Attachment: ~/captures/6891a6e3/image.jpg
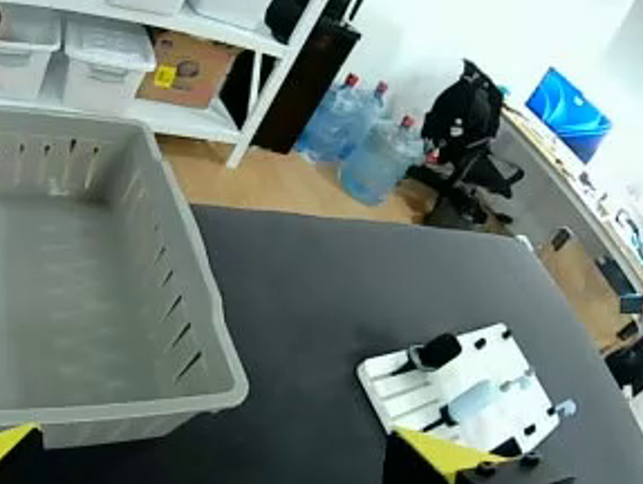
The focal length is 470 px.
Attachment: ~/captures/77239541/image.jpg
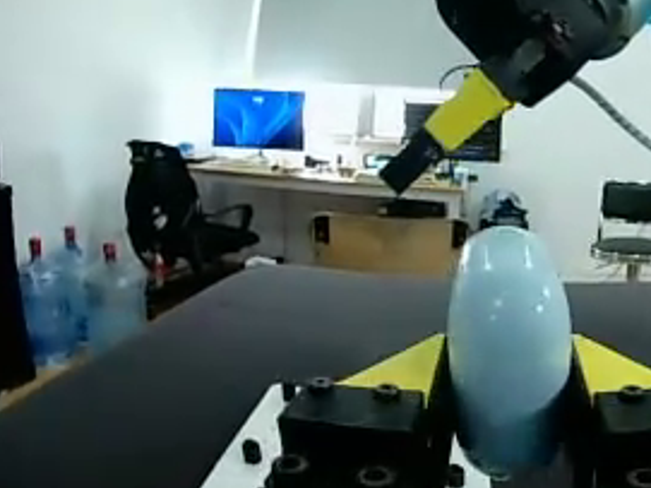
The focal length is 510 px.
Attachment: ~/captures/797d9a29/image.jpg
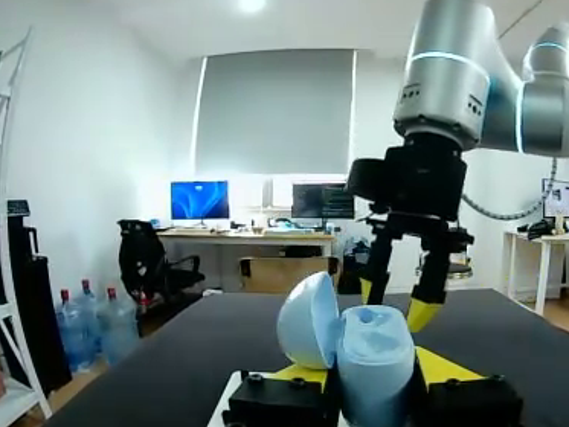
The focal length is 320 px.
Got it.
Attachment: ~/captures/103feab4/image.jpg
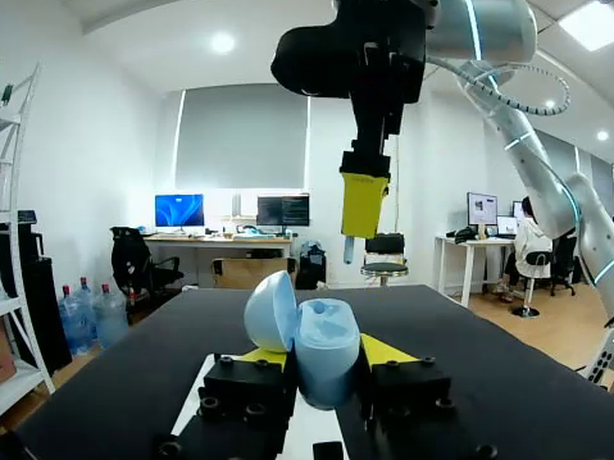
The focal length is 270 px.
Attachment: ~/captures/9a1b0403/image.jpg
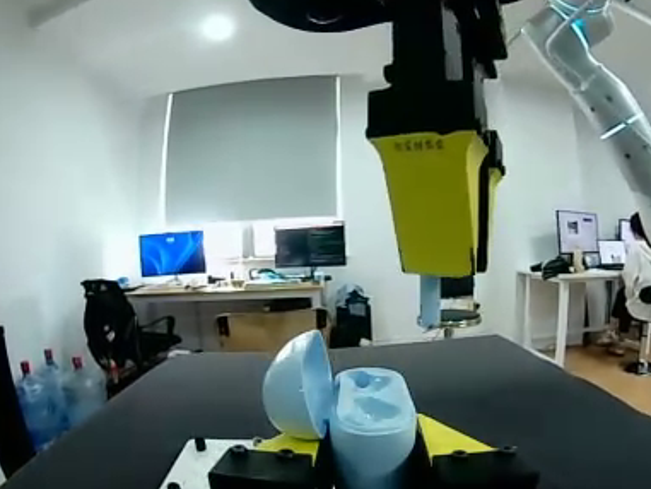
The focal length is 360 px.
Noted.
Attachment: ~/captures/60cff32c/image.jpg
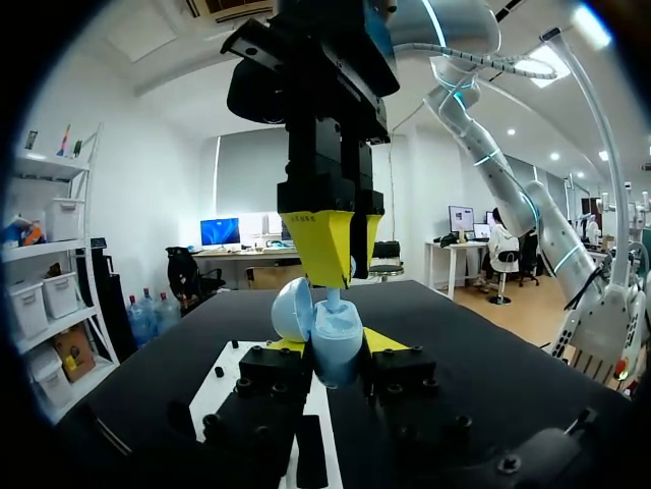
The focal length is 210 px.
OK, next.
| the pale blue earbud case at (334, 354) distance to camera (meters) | 0.09 |
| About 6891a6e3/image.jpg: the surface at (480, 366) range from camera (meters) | 0.51 |
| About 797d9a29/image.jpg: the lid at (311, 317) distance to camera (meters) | 0.09 |
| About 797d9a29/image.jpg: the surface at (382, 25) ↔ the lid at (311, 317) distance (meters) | 2.90 |
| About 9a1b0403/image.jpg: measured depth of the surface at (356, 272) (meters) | 2.93 |
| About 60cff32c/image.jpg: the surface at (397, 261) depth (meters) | 2.24 |
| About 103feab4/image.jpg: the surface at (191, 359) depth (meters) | 0.33 |
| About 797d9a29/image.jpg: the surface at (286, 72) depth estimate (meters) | 3.03 |
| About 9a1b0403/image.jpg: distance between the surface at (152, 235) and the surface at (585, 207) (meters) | 3.89 |
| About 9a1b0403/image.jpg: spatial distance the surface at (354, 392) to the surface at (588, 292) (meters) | 3.46 |
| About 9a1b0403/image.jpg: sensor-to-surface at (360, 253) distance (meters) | 2.94 |
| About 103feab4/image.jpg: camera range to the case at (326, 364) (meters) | 0.09 |
